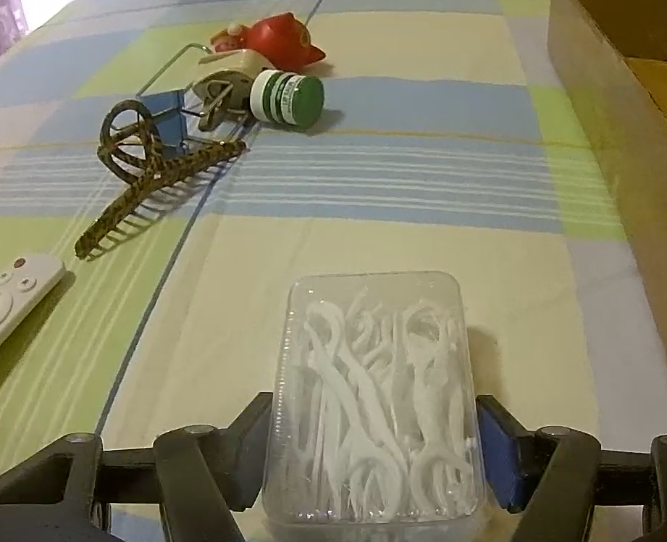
**Question:** The floss-pick box at column 374, row 391 is further than pixel column 295, row 531 by how much in centimeters? Answer in JSON.
**Answer:** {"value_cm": 2.3}

**Question:** Give the depth of the tablecloth at column 450, row 181 relative to the camera. [centimeters] Answer in JSON.
**Answer:** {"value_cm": 25.6}

**Question:** Compute the depth difference, pixel column 588, row 263 minus pixel column 166, row 459. [centimeters] Answer in JSON.
**Answer:** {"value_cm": 12.2}

